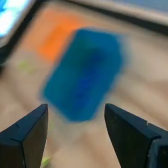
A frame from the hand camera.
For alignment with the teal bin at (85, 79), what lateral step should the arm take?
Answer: Right: 1.5 inches
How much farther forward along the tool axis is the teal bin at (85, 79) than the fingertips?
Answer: About 9.6 inches
